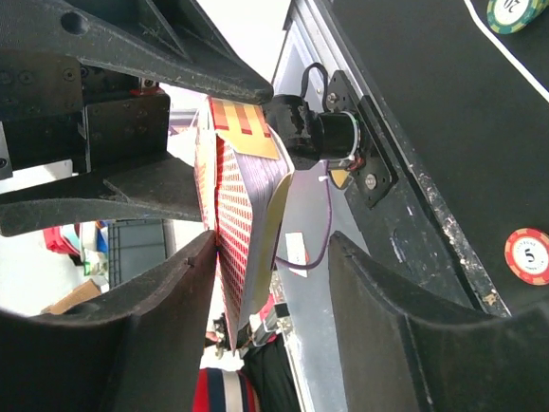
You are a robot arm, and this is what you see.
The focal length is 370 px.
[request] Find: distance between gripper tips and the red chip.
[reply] 22.8 cm
